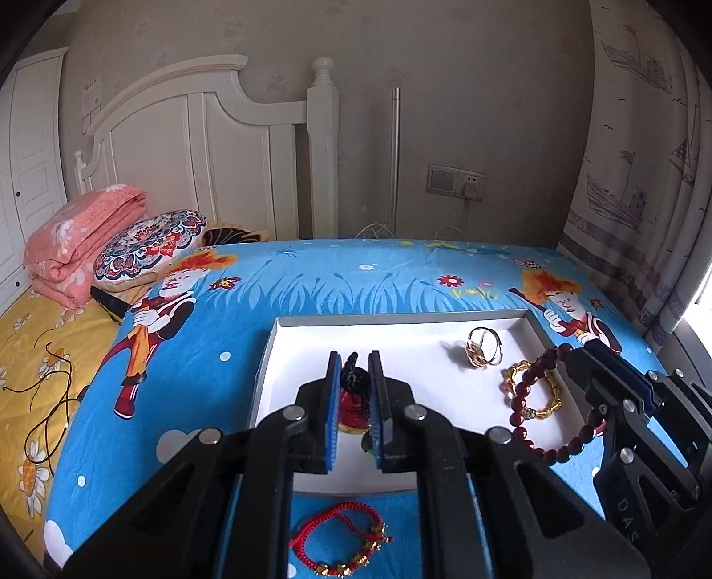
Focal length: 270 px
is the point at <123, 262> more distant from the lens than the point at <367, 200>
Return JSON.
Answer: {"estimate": false}
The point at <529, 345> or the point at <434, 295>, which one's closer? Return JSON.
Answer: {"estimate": "point at <529, 345>"}
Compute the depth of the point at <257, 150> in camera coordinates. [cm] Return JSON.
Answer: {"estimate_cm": 71}
